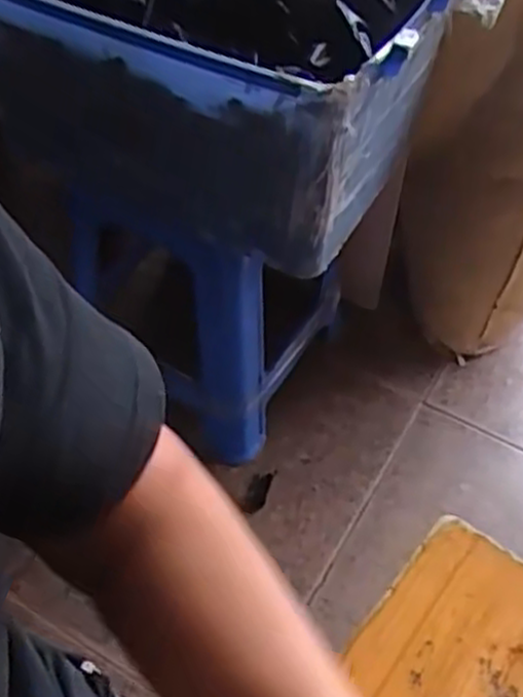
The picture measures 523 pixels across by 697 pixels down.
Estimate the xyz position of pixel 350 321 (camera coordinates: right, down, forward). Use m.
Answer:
(0.152, -0.046, 1.369)

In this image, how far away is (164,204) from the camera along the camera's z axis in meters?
0.91

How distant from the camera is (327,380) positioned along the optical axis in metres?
1.31

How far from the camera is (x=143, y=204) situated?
3.030 feet

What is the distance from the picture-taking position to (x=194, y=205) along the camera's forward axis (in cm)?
88.2

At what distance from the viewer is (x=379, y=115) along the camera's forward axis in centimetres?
80.9

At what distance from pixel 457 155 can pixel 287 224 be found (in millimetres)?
598

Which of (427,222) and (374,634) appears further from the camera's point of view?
(427,222)

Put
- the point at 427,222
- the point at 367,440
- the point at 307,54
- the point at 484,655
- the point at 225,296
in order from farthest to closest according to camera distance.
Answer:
1. the point at 427,222
2. the point at 367,440
3. the point at 225,296
4. the point at 307,54
5. the point at 484,655

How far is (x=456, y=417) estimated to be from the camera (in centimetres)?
133.5

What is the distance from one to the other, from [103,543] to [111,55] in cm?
55.8

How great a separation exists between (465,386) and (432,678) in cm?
104.1

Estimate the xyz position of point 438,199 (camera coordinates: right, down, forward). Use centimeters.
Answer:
(30.8, -25.9, 139.3)

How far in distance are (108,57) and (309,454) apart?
2.294 ft

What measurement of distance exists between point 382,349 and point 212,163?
63.4 centimetres

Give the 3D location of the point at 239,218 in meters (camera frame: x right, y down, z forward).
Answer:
(-0.023, -0.140, 0.862)

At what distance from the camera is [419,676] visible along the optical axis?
36.1cm

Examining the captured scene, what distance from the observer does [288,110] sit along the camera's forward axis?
0.70m

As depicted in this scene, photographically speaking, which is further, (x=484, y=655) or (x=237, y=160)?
(x=237, y=160)

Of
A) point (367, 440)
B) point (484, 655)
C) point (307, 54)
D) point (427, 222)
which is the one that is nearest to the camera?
point (484, 655)

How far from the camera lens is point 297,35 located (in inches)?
30.09

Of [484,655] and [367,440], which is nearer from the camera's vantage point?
[484,655]

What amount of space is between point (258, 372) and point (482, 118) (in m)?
0.52
